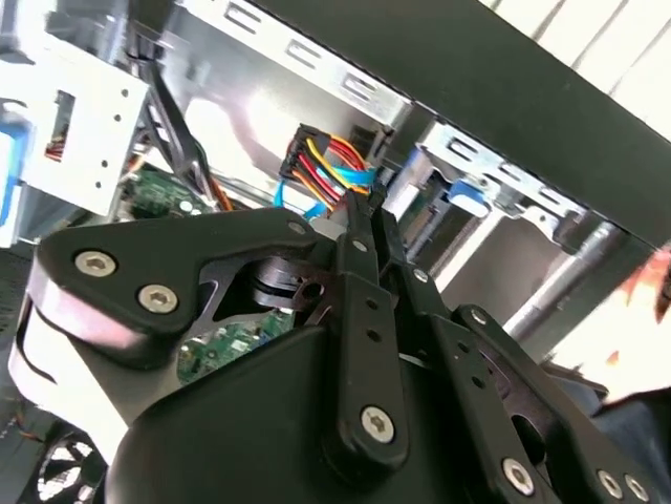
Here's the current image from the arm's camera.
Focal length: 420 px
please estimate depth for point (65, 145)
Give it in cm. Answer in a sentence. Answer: The camera sees point (65, 145) at a depth of 15.9 cm.
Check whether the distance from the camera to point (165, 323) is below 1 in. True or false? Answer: false
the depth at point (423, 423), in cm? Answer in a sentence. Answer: Seen from the camera, point (423, 423) lies at a depth of 7.7 cm.
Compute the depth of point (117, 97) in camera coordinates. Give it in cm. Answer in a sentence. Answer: Measured from the camera, point (117, 97) is 15.1 cm away.
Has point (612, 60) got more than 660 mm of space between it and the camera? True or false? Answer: false
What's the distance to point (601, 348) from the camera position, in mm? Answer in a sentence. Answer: The z-distance from the camera to point (601, 348) is 451 mm.
